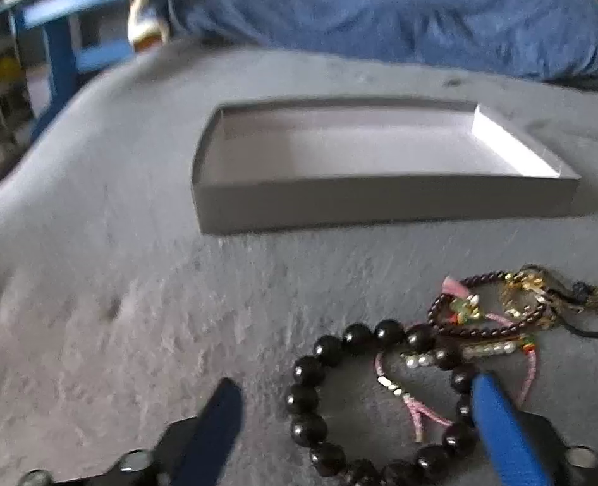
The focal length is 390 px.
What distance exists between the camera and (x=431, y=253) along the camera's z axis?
0.232 m

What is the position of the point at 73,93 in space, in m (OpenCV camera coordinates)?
(-1.118, -0.742, 1.570)

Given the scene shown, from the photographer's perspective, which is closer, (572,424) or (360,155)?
(572,424)

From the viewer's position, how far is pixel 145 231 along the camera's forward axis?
25.8 cm

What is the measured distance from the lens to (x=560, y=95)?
694 mm

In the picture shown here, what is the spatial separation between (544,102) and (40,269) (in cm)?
79.5

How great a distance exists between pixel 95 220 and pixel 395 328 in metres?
0.231

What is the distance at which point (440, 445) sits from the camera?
124 millimetres

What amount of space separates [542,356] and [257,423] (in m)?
0.141

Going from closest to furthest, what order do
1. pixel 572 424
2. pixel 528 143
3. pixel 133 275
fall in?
1. pixel 572 424
2. pixel 133 275
3. pixel 528 143

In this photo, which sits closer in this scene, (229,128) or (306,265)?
(306,265)

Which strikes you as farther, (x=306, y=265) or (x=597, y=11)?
(x=597, y=11)

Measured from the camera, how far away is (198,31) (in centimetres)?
86.0

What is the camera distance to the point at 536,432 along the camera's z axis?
0.069 m

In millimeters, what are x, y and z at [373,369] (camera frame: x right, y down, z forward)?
(33, 56, 165)

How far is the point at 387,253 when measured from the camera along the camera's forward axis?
0.761ft

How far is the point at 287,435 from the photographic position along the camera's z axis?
5.55 inches

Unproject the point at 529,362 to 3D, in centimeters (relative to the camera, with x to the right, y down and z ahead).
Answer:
(11.1, 5.7, 15.9)

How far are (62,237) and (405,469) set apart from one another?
0.878ft

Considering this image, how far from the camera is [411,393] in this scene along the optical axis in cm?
15.3

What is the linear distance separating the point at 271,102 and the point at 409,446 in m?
0.342

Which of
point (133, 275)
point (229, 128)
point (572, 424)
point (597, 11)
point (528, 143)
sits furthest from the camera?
point (597, 11)
